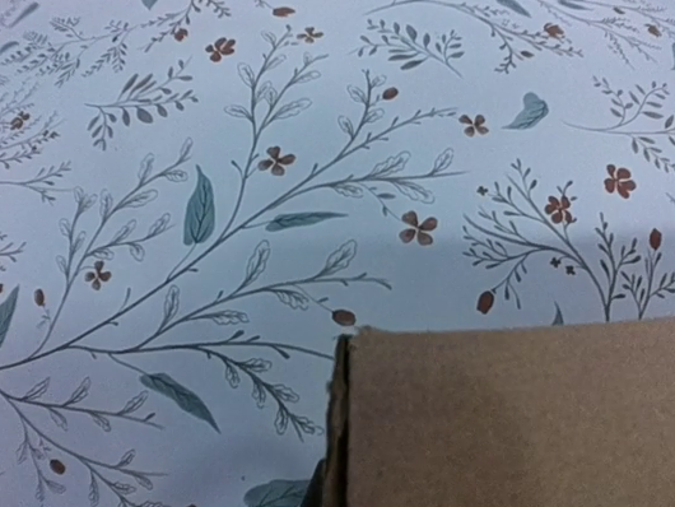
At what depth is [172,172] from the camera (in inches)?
6.82

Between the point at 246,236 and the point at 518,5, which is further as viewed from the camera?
the point at 518,5

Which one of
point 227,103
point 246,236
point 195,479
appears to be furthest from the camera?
point 227,103

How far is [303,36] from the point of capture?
0.20m

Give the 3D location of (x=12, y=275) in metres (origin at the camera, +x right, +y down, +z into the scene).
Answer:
(-0.151, 0.010, 0.163)

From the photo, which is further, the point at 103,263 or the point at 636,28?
the point at 636,28

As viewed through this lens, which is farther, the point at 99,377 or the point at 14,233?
the point at 14,233

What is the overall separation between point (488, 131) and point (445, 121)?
0.02 m

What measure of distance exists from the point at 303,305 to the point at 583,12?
22.4 centimetres

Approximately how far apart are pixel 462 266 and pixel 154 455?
129 mm

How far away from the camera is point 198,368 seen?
0.14 metres

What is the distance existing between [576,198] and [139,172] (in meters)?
0.18

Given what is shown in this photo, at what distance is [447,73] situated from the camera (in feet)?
0.60

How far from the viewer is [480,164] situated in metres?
0.16

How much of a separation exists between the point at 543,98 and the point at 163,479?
0.22 m

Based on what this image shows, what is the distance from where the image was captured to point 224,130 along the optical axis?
0.18m

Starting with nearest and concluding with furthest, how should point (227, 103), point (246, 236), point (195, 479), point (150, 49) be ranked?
point (195, 479) → point (246, 236) → point (227, 103) → point (150, 49)

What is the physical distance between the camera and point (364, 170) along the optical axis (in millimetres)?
166

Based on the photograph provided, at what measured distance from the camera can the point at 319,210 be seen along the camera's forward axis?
0.16 m

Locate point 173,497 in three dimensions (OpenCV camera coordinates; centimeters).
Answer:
(-5.8, 8.5, 12.8)

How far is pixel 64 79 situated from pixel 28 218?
9.0 centimetres

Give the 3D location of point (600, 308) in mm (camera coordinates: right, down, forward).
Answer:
(97, 21, 140)

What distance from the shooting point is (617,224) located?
0.493ft
